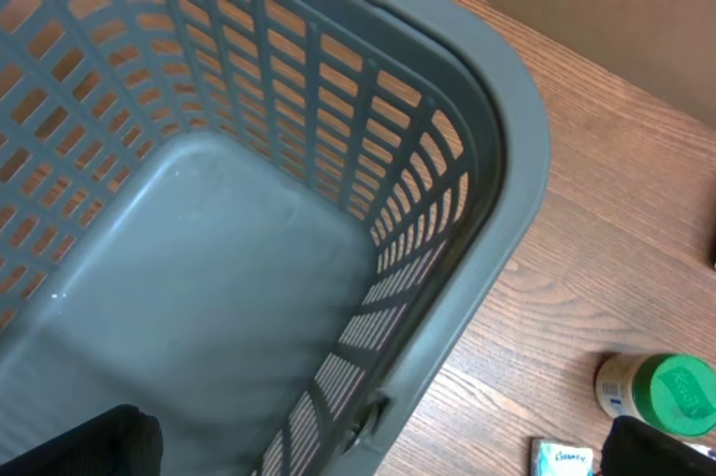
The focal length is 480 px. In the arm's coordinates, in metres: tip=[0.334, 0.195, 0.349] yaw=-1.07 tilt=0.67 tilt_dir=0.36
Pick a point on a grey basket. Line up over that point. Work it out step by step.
Grey basket: at (225, 178)
Spot straight below the gripper: (347, 402)
Offset right in the image ≈ -0.103 m
Offset up in the image ≈ 0.179 m
Image right, in the arm's axes = (cos(yaw), sin(yaw)) = (cos(-1.07), sin(-1.07)) = (0.480, -0.877)
Image up, in the arm's axes = (-sin(yaw), cos(yaw)) = (0.877, 0.480)
Move = offset right × image right + offset up × image up = -0.103 × (0.480, -0.877) + 0.179 × (0.877, 0.480) = (0.108, 0.176) m
Target = tip + move = (0.334, 0.195) + (0.108, 0.176) = (0.442, 0.371) m
Length of the move = √(0.108² + 0.176²) = 0.206 m
Lined up to begin with (within 0.02 m)? 0.206 ≥ 0.02, so no
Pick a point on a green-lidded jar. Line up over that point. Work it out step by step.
Green-lidded jar: at (660, 388)
Spot straight below the gripper: (347, 402)
Offset right in the image ≈ 0.264 m
Offset up in the image ≈ -0.002 m
Image right, in the arm's axes = (cos(yaw), sin(yaw)) = (cos(-1.07), sin(-1.07)) = (0.480, -0.877)
Image up, in the arm's axes = (-sin(yaw), cos(yaw)) = (0.877, 0.480)
Move = offset right × image right + offset up × image up = 0.264 × (0.480, -0.877) + (-0.002) × (0.877, 0.480) = (0.125, -0.232) m
Target = tip + move = (0.334, 0.195) + (0.125, -0.232) = (0.459, -0.037) m
Length of the move = √(0.125² + (-0.232)²) = 0.264 m
Lined up to begin with (within 0.02 m)? 0.264 ≥ 0.02, so no
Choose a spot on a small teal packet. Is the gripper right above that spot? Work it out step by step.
Small teal packet: at (562, 463)
Spot straight below the gripper: (347, 402)
Offset right in the image ≈ 0.205 m
Offset up in the image ≈ -0.069 m
Image right, in the arm's axes = (cos(yaw), sin(yaw)) = (cos(-1.07), sin(-1.07)) = (0.480, -0.877)
Image up, in the arm's axes = (-sin(yaw), cos(yaw)) = (0.877, 0.480)
Move = offset right × image right + offset up × image up = 0.205 × (0.480, -0.877) + (-0.069) × (0.877, 0.480) = (0.038, -0.213) m
Target = tip + move = (0.334, 0.195) + (0.038, -0.213) = (0.372, -0.018) m
Length of the move = √(0.038² + (-0.213)²) = 0.216 m
Lined up (within 0.02 m)? 0.216 ≥ 0.02, so no
